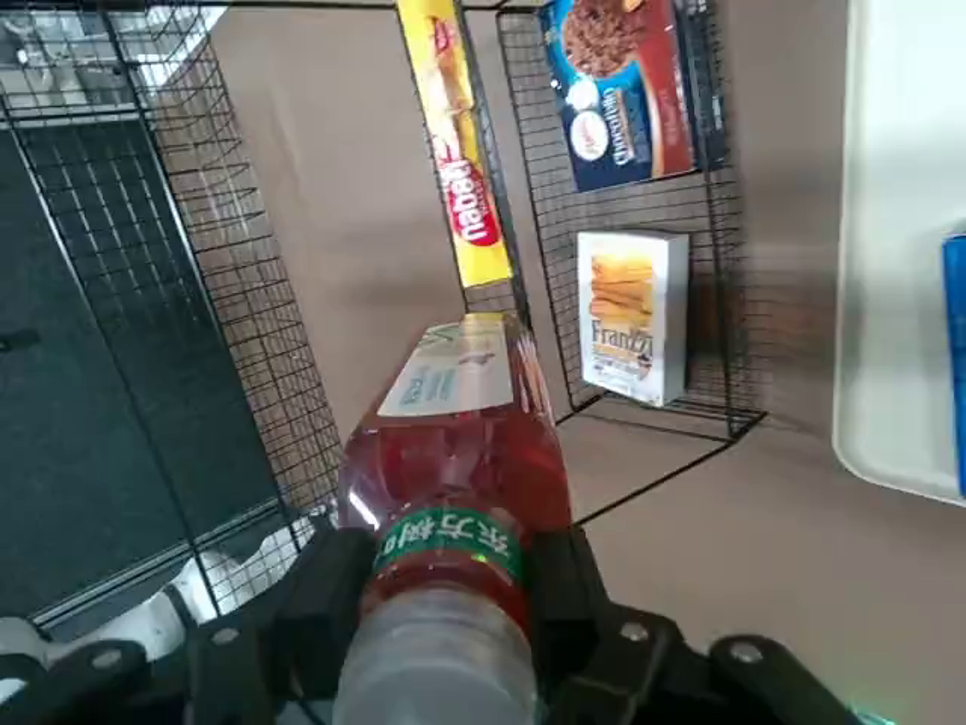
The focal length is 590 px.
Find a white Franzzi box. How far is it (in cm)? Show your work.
Location: (631, 272)
Endpoints: (628, 397), (634, 231)
Apparent span = sqrt((634 - 628)**2 + (397 - 231)**2) = 166 px
Actual span ~ 16.1 cm
Distance from the camera = focal length * actual span / apparent span = 590 * 16.1 / 166 = 57.2 cm
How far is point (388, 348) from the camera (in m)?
1.010
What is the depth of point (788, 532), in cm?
55.2
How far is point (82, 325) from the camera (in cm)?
149.7
